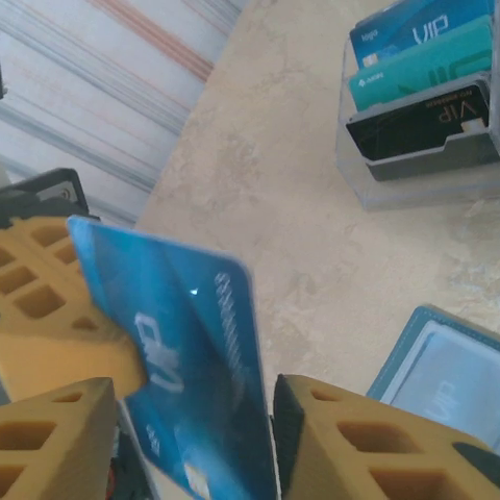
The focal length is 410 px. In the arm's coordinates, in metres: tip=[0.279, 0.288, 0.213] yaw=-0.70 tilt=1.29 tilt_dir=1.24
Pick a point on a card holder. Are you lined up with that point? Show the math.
Card holder: pixel (463, 380)
Spot straight below the gripper: (197, 395)
Error right in the image ~ -0.005 m (as if seen from straight overhead; perspective puts the point's pixel right of the landing spot)
Error up in the image ~ 0.045 m
Image right, in the arm's axes = (cos(yaw), sin(yaw)) = (cos(-0.70), sin(-0.70)) = (0.765, -0.644)
Image up, in the arm's axes = (-sin(yaw), cos(yaw)) = (0.644, 0.765)
Move = error right * image right + error up * image up = -0.005 * (0.765, -0.644) + 0.045 * (0.644, 0.765) = (0.025, 0.038) m
Goal = tip + move = (0.279, 0.288) + (0.025, 0.038) = (0.304, 0.326) m
Distance to move = sqrt(0.025**2 + 0.038**2) = 0.045 m
Lined up (within 0.02 m)? 0.045 >= 0.02, so no
